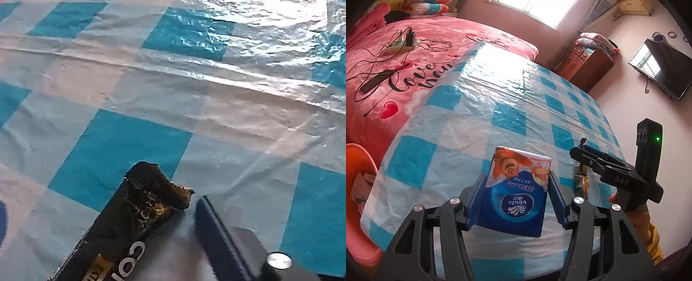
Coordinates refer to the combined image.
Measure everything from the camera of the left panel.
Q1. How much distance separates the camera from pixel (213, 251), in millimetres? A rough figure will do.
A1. ~99 mm

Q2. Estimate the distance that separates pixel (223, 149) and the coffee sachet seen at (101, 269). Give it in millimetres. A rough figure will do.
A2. ~80 mm

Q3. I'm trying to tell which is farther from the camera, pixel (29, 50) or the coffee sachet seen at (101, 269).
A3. pixel (29, 50)

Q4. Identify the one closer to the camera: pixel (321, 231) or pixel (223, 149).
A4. pixel (321, 231)

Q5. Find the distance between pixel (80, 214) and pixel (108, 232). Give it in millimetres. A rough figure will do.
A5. ~32 mm

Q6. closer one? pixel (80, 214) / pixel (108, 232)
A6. pixel (108, 232)

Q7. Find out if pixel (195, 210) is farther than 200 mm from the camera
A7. no

